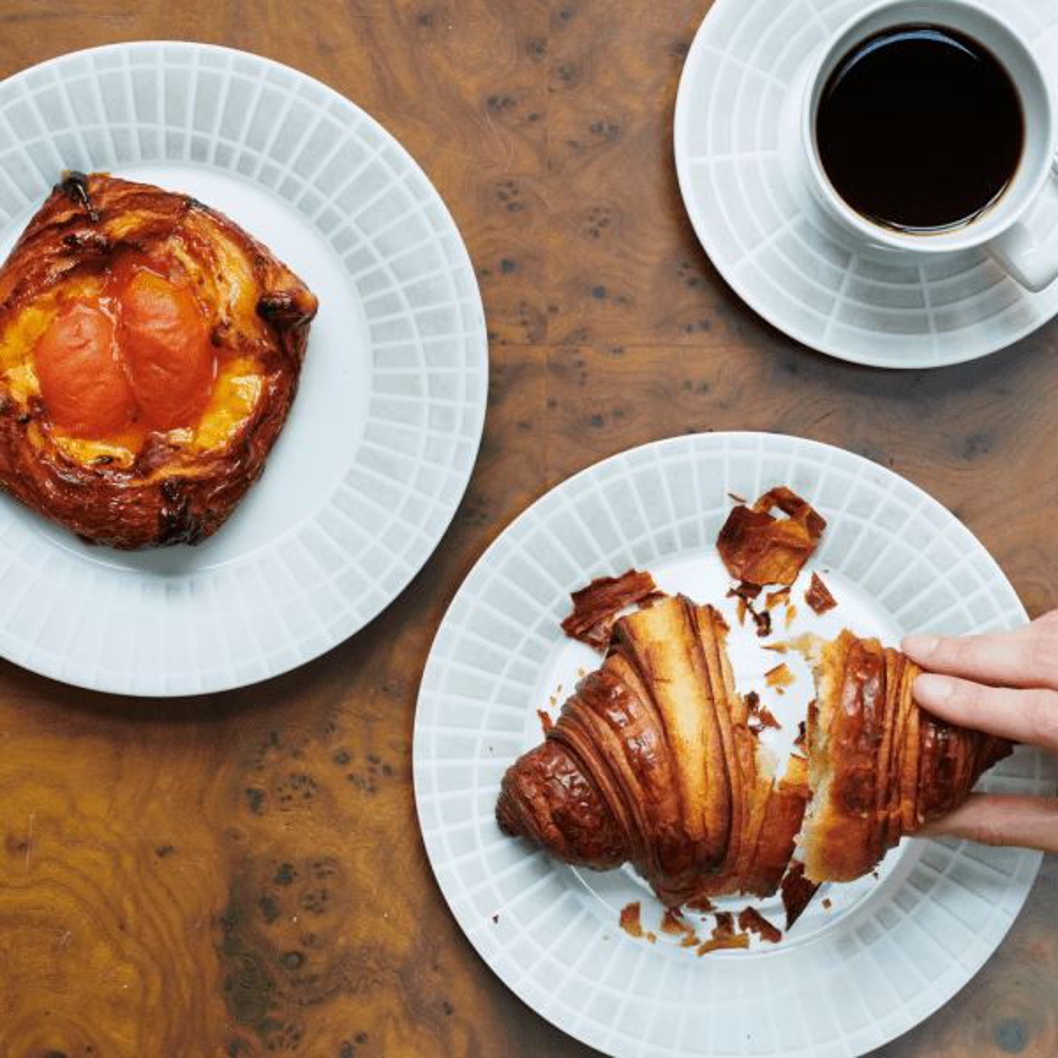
The span of the croissant @ (722, 780) from edge to edge is four inches.
The object referred to as the croissant @ (722, 780) is roughly six inches long.
The camera is separated from the croissant @ (722, 780) by seventeen inches.
